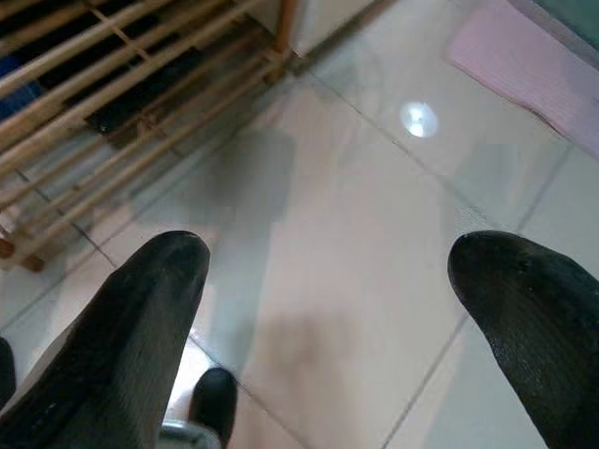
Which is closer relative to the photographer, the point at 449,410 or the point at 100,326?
the point at 100,326

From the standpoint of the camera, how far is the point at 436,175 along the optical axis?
2.679 ft

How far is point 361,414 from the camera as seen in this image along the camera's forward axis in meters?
0.644

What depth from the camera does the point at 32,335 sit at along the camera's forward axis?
587 mm

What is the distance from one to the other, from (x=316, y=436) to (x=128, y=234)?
44.8cm

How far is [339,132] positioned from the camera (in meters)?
0.812

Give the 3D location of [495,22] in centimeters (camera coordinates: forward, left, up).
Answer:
(96.0, -48.6, 50.2)

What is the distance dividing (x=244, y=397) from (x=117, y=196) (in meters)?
0.395

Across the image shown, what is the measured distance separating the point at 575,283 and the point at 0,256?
647mm

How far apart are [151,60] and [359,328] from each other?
519mm

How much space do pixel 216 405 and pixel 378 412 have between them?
0.865 ft

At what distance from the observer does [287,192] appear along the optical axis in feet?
2.441

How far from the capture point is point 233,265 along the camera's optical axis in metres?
0.679

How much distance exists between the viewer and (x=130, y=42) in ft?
1.297

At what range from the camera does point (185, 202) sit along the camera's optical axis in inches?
27.43

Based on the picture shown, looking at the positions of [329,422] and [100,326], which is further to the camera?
[329,422]

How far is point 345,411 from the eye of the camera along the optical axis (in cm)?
64.1

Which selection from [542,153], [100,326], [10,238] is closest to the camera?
[100,326]

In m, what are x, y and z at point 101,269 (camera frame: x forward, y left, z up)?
(0.632, 0.320, -0.073)

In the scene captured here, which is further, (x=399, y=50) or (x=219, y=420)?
(x=399, y=50)

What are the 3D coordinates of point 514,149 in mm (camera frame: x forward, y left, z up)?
(860, -474, 166)

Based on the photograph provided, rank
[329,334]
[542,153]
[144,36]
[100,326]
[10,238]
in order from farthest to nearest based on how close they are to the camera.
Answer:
[542,153]
[329,334]
[10,238]
[144,36]
[100,326]

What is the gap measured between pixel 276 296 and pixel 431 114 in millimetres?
521
